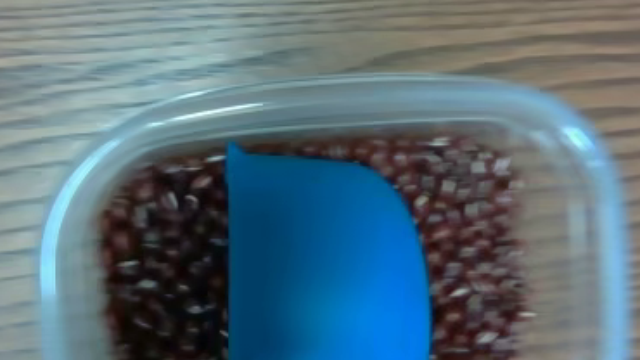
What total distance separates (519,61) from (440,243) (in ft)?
0.306

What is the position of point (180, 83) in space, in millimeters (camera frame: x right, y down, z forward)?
(-51, -35, 204)

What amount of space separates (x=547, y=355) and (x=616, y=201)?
0.333ft

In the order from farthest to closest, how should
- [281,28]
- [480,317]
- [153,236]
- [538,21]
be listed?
1. [538,21]
2. [281,28]
3. [480,317]
4. [153,236]

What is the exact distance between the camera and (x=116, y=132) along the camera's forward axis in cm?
19.9

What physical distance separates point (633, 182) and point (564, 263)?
2.97 inches

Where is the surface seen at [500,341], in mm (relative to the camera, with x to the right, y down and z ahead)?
(59, 53, 189)

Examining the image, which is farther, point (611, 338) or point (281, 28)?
point (281, 28)

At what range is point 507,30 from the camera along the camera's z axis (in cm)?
23.3

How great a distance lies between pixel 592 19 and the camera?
24.1cm

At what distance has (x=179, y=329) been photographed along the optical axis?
16.1cm

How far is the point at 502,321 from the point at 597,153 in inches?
2.44

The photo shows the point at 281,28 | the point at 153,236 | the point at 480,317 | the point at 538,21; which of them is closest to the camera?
the point at 153,236

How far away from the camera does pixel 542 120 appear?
0.522 ft

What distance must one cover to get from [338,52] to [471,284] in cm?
9.7

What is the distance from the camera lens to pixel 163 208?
16.3 centimetres

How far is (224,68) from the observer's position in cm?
20.7

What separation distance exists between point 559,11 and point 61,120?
19.7 centimetres

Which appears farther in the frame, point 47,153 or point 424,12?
point 424,12

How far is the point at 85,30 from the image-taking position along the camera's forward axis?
0.642 feet

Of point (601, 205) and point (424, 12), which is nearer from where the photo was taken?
point (601, 205)

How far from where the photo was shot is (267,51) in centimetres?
21.1

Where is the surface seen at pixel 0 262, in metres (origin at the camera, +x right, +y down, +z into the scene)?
(-0.116, 0.030, 0.190)
